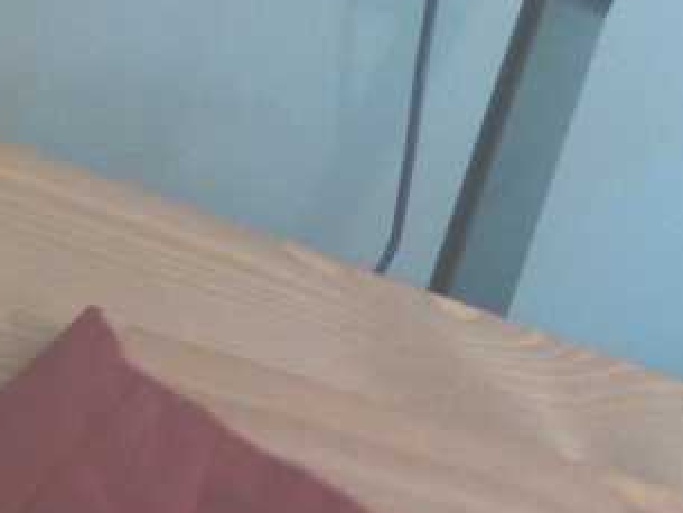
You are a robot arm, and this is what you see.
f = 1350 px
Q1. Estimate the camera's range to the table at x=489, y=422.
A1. Approximately 0.367m.

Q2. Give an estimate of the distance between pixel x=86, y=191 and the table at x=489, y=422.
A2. Approximately 0.122m.

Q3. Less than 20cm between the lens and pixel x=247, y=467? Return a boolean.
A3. False

